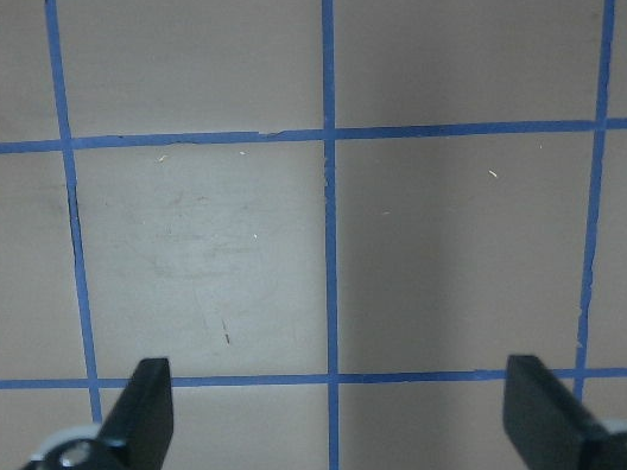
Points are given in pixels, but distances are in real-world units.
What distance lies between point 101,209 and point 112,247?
0.121 ft

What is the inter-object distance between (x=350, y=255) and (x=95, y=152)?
0.826ft

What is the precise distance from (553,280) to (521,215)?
0.071m

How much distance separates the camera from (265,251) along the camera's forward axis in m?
0.518

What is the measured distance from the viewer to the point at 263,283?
20.65 inches

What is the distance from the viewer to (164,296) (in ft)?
1.727

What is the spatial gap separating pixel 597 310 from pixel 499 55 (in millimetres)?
256

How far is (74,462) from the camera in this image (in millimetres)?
95

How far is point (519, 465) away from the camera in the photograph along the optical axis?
566 millimetres

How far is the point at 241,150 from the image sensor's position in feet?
1.636

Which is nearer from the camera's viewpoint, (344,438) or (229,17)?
(229,17)

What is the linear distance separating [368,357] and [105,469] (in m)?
0.461

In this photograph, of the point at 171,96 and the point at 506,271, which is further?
the point at 506,271

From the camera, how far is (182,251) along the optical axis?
0.518 meters

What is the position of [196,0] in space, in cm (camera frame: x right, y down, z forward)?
(-10.0, -20.1, 47.2)

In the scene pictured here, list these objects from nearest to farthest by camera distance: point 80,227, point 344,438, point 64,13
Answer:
point 64,13
point 80,227
point 344,438

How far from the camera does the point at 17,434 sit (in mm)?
556

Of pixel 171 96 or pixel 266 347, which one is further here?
pixel 266 347

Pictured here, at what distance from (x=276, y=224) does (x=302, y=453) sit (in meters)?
0.237

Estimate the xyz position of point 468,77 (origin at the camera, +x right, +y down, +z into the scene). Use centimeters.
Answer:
(13.5, -13.7, 48.7)

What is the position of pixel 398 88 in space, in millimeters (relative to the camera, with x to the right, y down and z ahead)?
(74, -129, 488)

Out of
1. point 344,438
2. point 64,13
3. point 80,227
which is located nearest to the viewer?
point 64,13

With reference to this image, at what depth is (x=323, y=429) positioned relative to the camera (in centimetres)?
55.6
